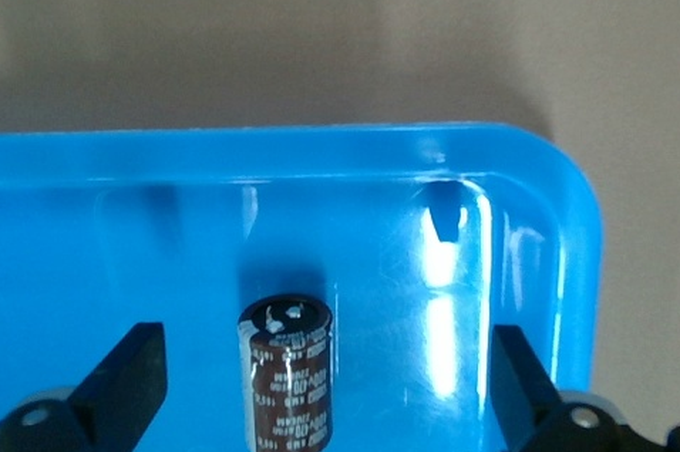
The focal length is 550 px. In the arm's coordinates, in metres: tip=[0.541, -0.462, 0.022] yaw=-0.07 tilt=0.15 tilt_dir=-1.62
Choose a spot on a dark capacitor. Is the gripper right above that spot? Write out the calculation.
Dark capacitor: pixel (289, 380)
Where the gripper would land: (329, 340)
Error right in the image ≈ -0.012 m
Error up in the image ≈ -0.009 m
Image right, in the arm's axes = (cos(yaw), sin(yaw)) = (cos(-0.07), sin(-0.07)) = (0.998, -0.070)
Image up, in the arm's axes = (-sin(yaw), cos(yaw)) = (0.070, 0.998)
Move = error right × image right + error up × image up = -0.012 × (0.998, -0.070) + (-0.009) × (0.070, 0.998) = (-0.013, -0.008) m
New position = tip + move = (0.541, -0.462) + (-0.013, -0.008) = (0.528, -0.470) m
Length of the move = √((-0.013)² + (-0.008)²) = 0.015 m
Lined up (within 0.02 m)? 0.015 < 0.02, so yes
